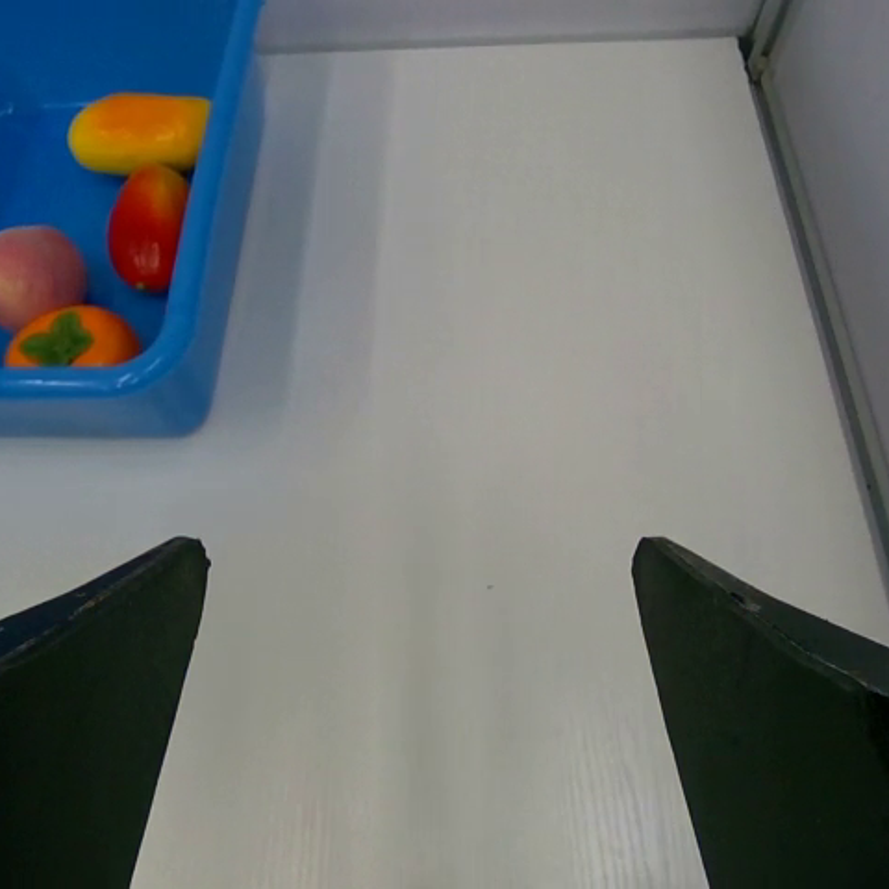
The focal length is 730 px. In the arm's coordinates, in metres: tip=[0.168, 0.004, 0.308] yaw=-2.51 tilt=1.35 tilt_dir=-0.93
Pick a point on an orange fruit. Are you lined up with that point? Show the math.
Orange fruit: at (78, 334)
Where the gripper would land if lowered vertically: (448, 724)
Gap right in the picture ≈ -0.234 m
Gap up in the picture ≈ 0.228 m
Picture right, in the arm's axes = (cos(yaw), sin(yaw)) = (cos(-2.51), sin(-2.51)) = (-0.807, -0.590)
Picture up, in the arm's axes = (-sin(yaw), cos(yaw)) = (0.590, -0.807)
Move = gap right × picture right + gap up × picture up = -0.234 × (-0.807, -0.590) + 0.228 × (0.590, -0.807) = (0.323, -0.046) m
New position = tip + move = (0.168, 0.004) + (0.323, -0.046) = (0.491, -0.042) m
Distance to move = √(0.323² + (-0.046)²) = 0.326 m
Lined up (within 0.02 m)? 0.326 ≥ 0.02, so no
